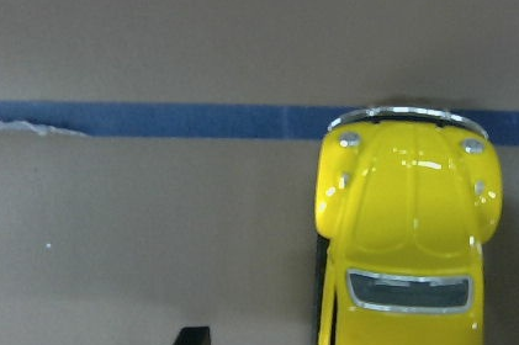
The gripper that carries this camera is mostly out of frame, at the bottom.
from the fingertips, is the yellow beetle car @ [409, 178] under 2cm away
no
